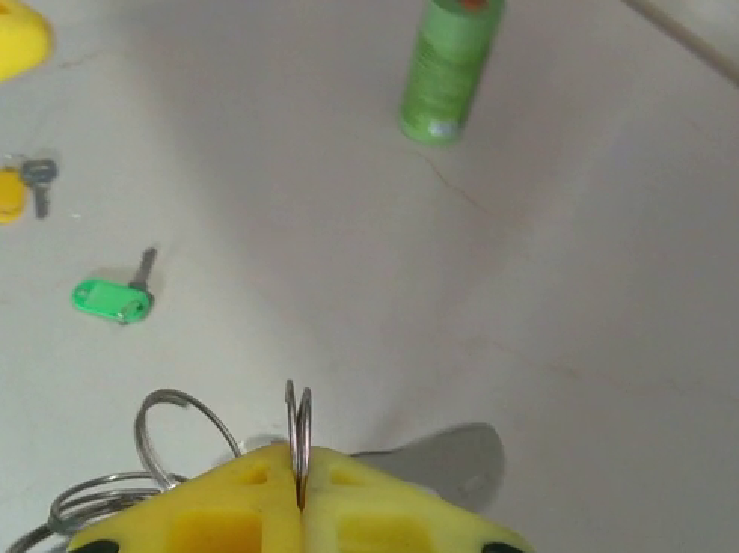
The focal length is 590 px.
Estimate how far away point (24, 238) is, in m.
0.383
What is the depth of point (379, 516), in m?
0.071
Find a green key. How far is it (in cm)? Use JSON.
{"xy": [112, 300], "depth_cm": 35.2}
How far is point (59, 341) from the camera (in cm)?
34.2
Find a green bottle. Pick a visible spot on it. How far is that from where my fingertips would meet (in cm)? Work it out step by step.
Where the fingertips would meet: pixel (301, 476), depth ~ 9.4 cm
Green bottle: pixel (451, 61), depth ~ 37.8 cm
Ahead = object depth - fingertip depth = 37.8 - 9.4 = 28.4 cm
Right of the fingertips ~ 10.1 cm
Down from the fingertips ~ -16.5 cm
Distance = sqrt(ahead**2 + right**2 + down**2) = sqrt(28.4**2 + 10.1**2 + (-16.5)**2) = 34.4 cm
